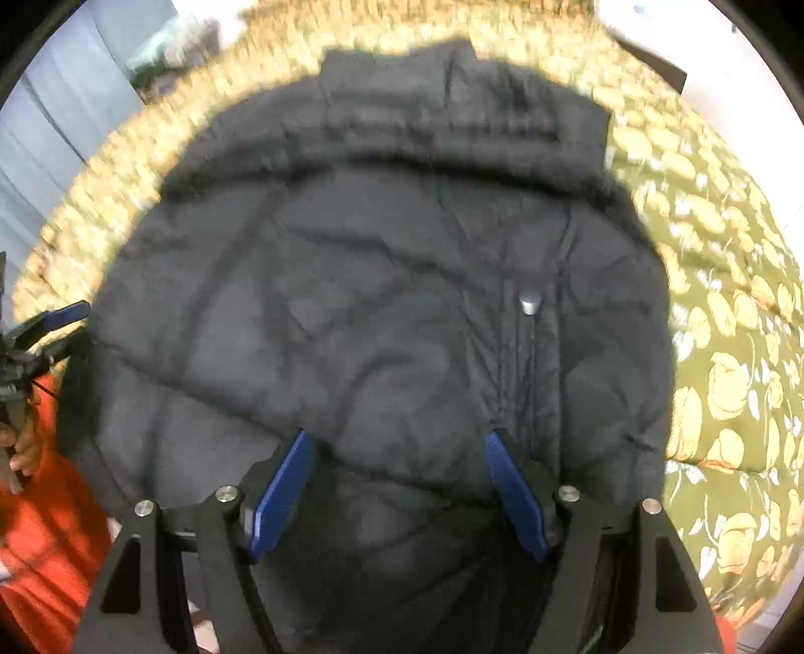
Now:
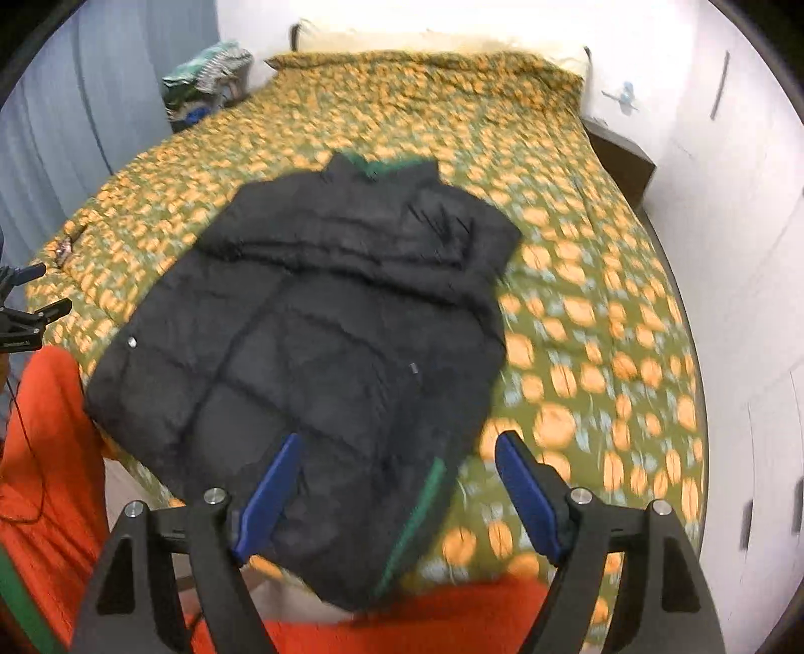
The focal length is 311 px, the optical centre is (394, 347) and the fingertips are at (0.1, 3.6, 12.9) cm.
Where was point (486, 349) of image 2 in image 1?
[642, 261]
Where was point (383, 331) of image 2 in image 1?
[463, 242]
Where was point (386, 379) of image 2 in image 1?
[488, 332]
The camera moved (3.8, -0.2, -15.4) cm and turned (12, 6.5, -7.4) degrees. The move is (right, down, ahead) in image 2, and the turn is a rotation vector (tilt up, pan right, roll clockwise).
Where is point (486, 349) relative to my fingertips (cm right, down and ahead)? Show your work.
In image 1: (642, 261)
Lens distortion: too large to triangulate
Estimated depth ≈ 30.0 cm
Right of the camera ≈ 9.1 cm
Down from the camera ≈ 0.1 cm
Offset = (right, down, depth) - fingertips = (9.1, 0.1, 30.0) - (0.1, 3.6, 12.9) = (9.0, -3.5, 17.1) cm
Between the fingers? no
